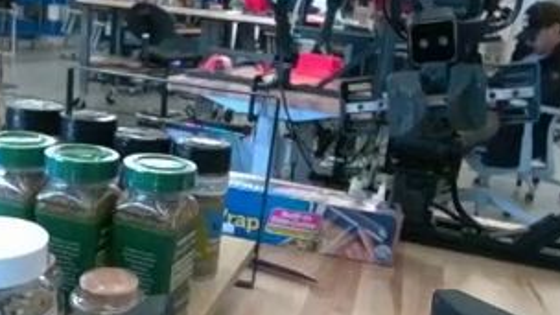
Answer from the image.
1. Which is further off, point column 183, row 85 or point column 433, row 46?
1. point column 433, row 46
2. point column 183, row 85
2. point column 183, row 85
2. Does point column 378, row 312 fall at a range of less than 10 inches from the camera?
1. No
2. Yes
1. No
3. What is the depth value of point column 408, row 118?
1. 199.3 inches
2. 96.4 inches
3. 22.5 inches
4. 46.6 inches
3. 22.5 inches
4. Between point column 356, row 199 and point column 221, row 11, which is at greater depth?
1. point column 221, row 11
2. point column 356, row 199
1. point column 221, row 11
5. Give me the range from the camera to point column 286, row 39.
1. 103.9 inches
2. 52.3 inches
1. 103.9 inches
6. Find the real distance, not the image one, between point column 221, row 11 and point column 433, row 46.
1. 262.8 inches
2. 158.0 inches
2. 158.0 inches
